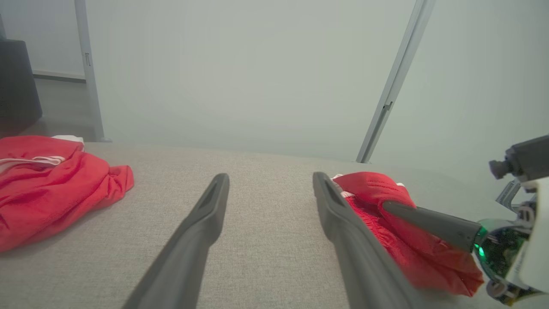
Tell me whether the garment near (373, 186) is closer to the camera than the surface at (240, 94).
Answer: yes
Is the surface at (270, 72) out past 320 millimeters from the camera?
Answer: yes
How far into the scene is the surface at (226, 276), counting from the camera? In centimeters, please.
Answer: It's 20.3 centimeters away.
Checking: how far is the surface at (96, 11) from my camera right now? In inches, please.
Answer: Estimated at 20.4 inches.
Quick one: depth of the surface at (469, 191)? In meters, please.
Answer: I'd estimate 0.512 meters.
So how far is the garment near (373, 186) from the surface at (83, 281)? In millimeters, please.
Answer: Around 311 millimeters.
